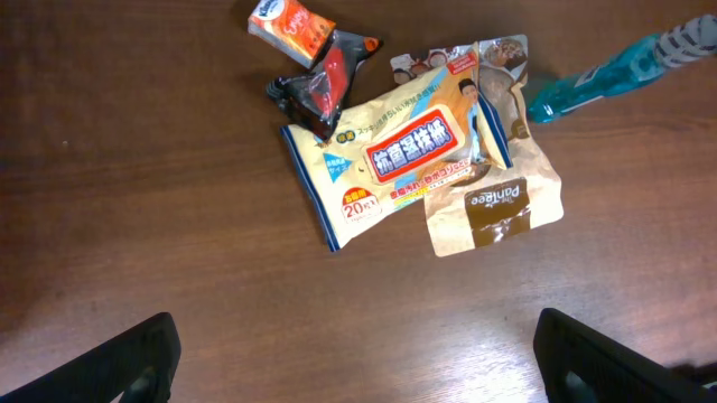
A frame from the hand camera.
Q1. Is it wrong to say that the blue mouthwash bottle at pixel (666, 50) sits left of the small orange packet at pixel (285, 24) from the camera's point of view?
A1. Yes

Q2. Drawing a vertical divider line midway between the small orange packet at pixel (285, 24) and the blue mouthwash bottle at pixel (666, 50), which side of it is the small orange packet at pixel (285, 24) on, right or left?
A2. Left

